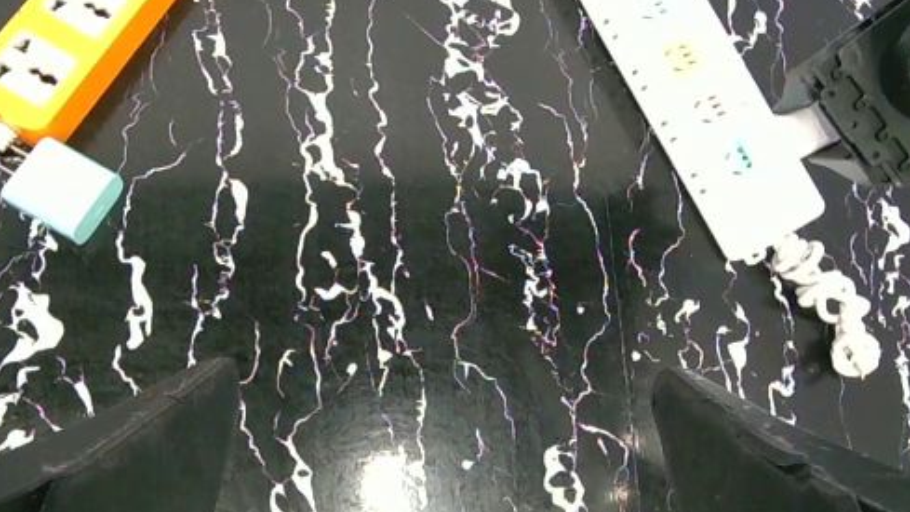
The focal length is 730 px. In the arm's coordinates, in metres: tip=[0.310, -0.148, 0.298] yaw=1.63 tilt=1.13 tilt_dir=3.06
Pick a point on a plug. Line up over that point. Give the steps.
Plug: at (58, 185)
Going straight down, the gripper lands at: (313, 442)
Gap right in the image: about -0.145 m
Gap up in the image: about 0.130 m
Image right, in the arm's axes = (cos(yaw), sin(yaw)) = (cos(1.63), sin(1.63)) = (-0.059, 0.998)
Image up, in the arm's axes = (-sin(yaw), cos(yaw)) = (-0.998, -0.059)
Move = gap right * image right + gap up * image up = -0.145 * (-0.059, 0.998) + 0.130 * (-0.998, -0.059) = (-0.121, -0.152) m
New position = tip + move = (0.310, -0.148) + (-0.121, -0.152) = (0.189, -0.300) m
Length of the move = sqrt((-0.121)^2 + (-0.152)^2) = 0.194 m
Lined up already (within 0.02 m)? 0.194 >= 0.02, so no
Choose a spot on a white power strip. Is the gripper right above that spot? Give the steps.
White power strip: at (749, 185)
Going straight down, the gripper lands at: (313, 442)
Gap right in the image: about 0.285 m
Gap up in the image: about 0.178 m
Image right, in the arm's axes = (cos(yaw), sin(yaw)) = (cos(1.63), sin(1.63)) = (-0.059, 0.998)
Image up, in the arm's axes = (-sin(yaw), cos(yaw)) = (-0.998, -0.059)
Move = gap right * image right + gap up * image up = 0.285 * (-0.059, 0.998) + 0.178 * (-0.998, -0.059) = (-0.194, 0.274) m
New position = tip + move = (0.310, -0.148) + (-0.194, 0.274) = (0.116, 0.126) m
Length of the move = sqrt((-0.194)^2 + 0.274^2) = 0.336 m
Lined up (within 0.02 m)? 0.336 >= 0.02, so no
